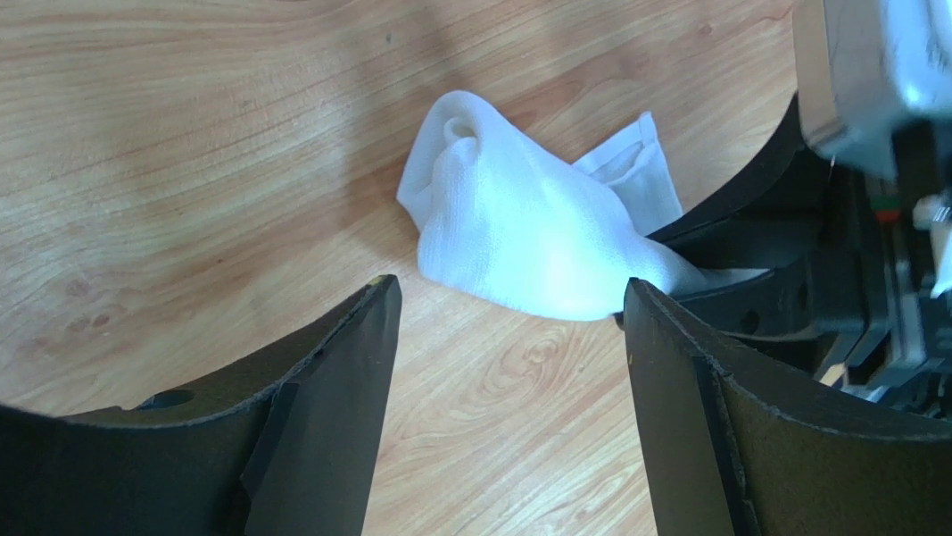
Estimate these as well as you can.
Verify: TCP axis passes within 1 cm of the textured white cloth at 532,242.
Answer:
nope
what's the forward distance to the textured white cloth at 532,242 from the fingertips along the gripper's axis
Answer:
approx. 3.4 cm
